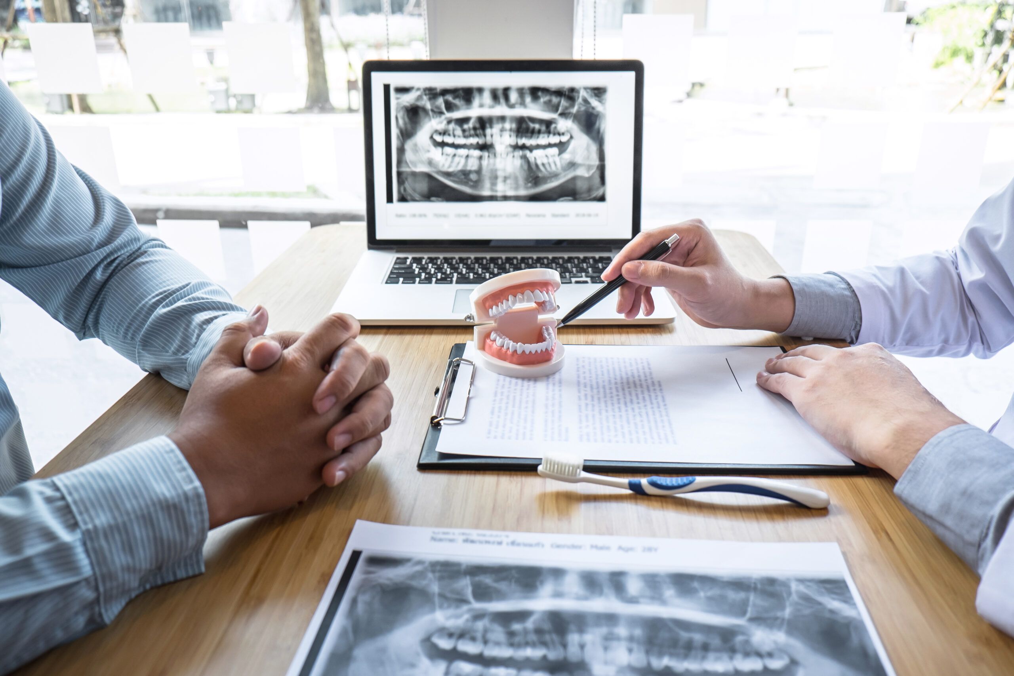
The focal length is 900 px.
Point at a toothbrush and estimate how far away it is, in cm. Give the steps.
Pixel: (681, 484)
Opposite edges: (540, 469), (830, 499)
Size in pixels = √((830 - 540)² + (499 - 469)²) = 292 px
Physical size ≈ 18.7 cm
Depth = focal length × physical size / size in pixels = 900 × 18.7 / 292 = 57.6 cm
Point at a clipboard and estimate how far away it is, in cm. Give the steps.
Pixel: (614, 467)
Opposite edges: (428, 425), (863, 473)
Size in pixels = √((863 - 428)² + (473 - 425)²) = 438 px
Physical size ≈ 29.9 cm
Depth = focal length × physical size / size in pixels = 900 × 29.9 / 438 = 61.4 cm
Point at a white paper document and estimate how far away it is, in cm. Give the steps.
Pixel: (638, 408)
Opposite edges: (449, 405), (851, 460)
Size in pixels = √((851 - 449)² + (460 - 405)²) = 406 px
Physical size ≈ 30.1 cm
Depth = focal length × physical size / size in pixels = 900 × 30.1 / 406 = 66.7 cm
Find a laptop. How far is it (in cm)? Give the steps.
Pixel: (495, 185)
Opposite edges: (334, 309), (641, 120)
Size in pixels = √((641 - 334)² + (309 - 120)²) = 361 px
Physical size ≈ 39.5 cm
Depth = focal length × physical size / size in pixels = 900 × 39.5 / 361 = 98.5 cm
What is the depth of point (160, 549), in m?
0.52
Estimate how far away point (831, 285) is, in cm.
81.4
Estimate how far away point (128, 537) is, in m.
0.51
